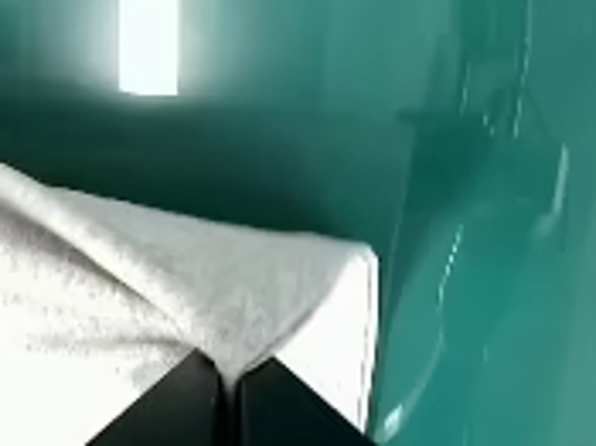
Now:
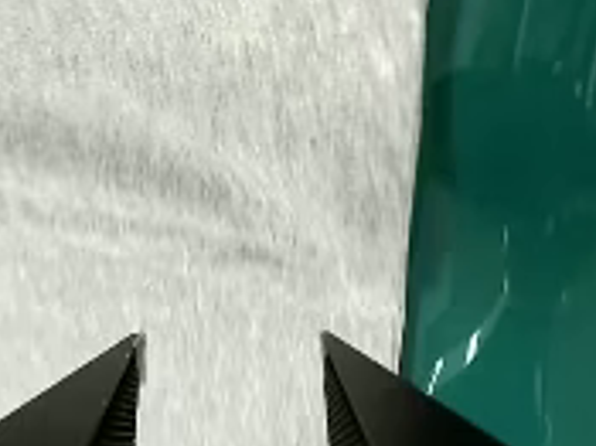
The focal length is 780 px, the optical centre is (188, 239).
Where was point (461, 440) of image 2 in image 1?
on the gripper
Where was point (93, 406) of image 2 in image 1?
on the gripper
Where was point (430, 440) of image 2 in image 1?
on the gripper
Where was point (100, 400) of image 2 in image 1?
on the gripper
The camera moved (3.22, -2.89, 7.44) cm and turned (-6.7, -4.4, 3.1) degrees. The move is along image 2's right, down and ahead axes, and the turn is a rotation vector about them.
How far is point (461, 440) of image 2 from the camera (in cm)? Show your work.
In image 1: it moves with the camera, so can't triangulate
Estimated depth ≈ 11.6 cm
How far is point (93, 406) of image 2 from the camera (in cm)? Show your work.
In image 1: it moves with the camera, so can't triangulate
Estimated depth ≈ 12.8 cm
